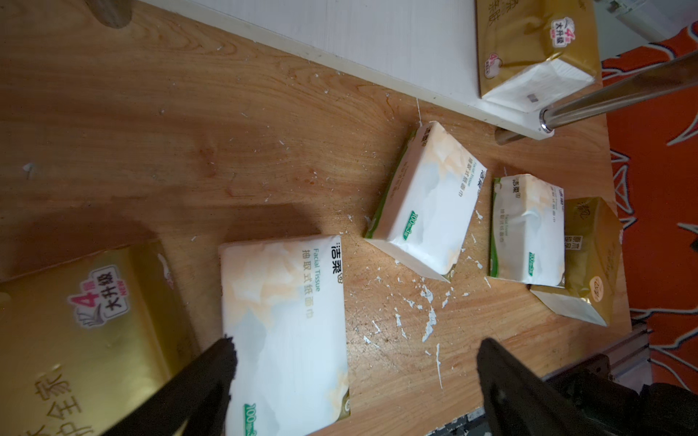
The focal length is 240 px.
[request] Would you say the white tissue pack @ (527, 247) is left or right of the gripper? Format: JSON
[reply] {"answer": "right"}
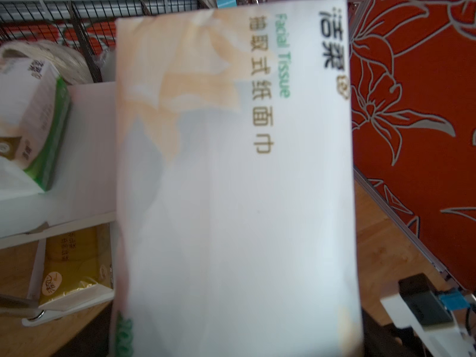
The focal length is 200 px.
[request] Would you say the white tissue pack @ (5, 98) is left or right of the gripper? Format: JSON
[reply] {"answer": "left"}
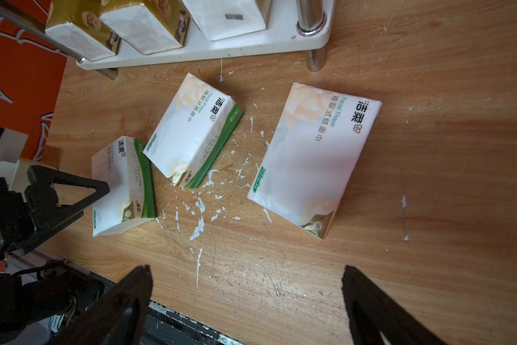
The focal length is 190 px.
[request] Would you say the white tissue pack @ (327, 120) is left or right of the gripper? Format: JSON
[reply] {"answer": "right"}
